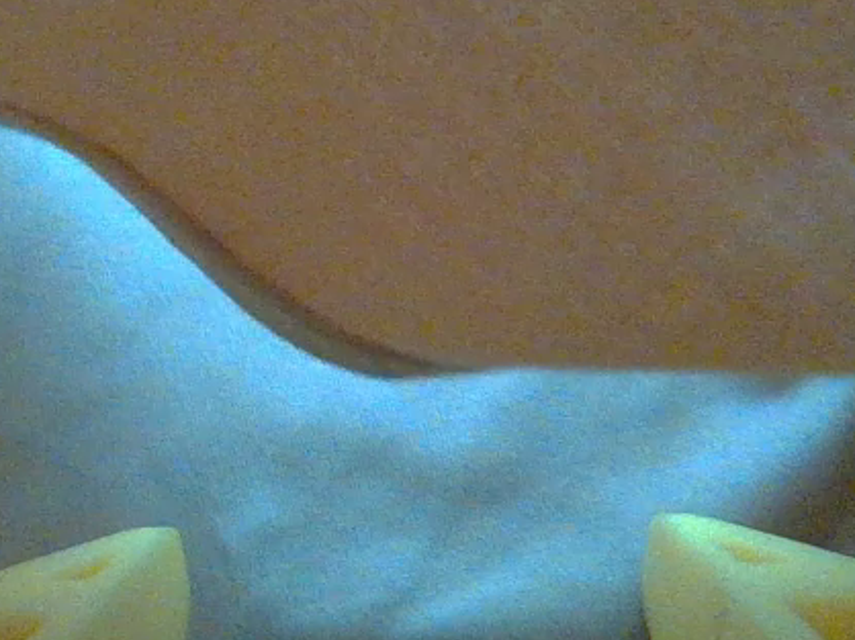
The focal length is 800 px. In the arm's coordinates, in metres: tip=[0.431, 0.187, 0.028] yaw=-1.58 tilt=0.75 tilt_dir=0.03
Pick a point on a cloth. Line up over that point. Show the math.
Cloth: at (1, 379)
Spot straight below the gripper: (417, 554)
Error right in the picture ~ -0.056 m
Error up in the picture ~ 0.023 m
Picture right, in the arm's axes = (cos(yaw), sin(yaw)) = (cos(-1.58), sin(-1.58)) = (-0.009, -1.000)
Picture up, in the arm's axes = (-sin(yaw), cos(yaw)) = (1.000, -0.009)
Move = error right * picture right + error up * picture up = -0.056 * (-0.009, -1.000) + 0.023 * (1.000, -0.009) = (0.024, 0.056) m
New position = tip + move = (0.431, 0.187) + (0.024, 0.056) = (0.455, 0.243) m
Length of the move = sqrt(0.024**2 + 0.056**2) = 0.061 m
Already lined up (within 0.02 m)? 0.061 >= 0.02, so no
